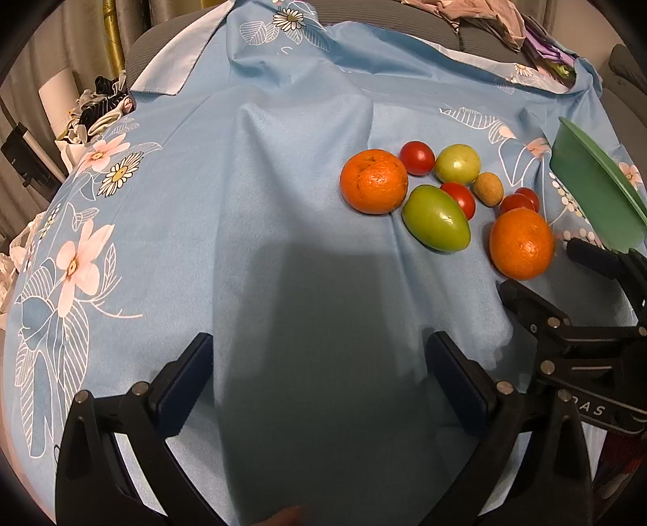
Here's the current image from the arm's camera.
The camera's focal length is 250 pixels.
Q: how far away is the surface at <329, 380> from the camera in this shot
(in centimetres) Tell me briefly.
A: It's about 9.3 cm away.
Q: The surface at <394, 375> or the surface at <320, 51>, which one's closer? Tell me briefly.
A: It's the surface at <394, 375>.
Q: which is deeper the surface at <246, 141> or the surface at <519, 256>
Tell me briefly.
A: The surface at <246, 141> sits farther back.
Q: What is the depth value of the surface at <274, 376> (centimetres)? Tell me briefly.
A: The camera is 8.4 cm from the surface at <274, 376>.
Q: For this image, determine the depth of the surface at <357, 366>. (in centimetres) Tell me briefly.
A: The depth is 10.1 cm.
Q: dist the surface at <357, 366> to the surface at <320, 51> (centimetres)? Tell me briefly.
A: Straight line: 51.4 cm.
